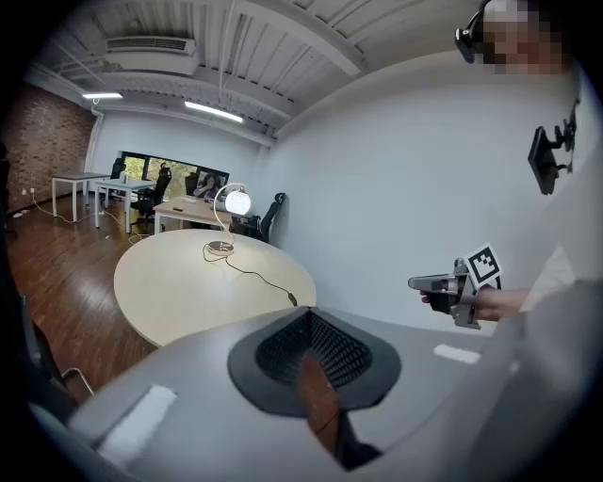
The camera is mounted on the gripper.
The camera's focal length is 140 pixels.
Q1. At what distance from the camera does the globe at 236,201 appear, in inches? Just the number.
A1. 26.3

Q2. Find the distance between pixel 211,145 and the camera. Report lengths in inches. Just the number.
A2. 115.7

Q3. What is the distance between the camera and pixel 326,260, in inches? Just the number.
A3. 48.1

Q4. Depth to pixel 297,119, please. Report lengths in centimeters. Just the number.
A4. 204.6

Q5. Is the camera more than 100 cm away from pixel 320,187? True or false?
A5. True

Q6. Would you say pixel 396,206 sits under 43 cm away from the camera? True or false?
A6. False

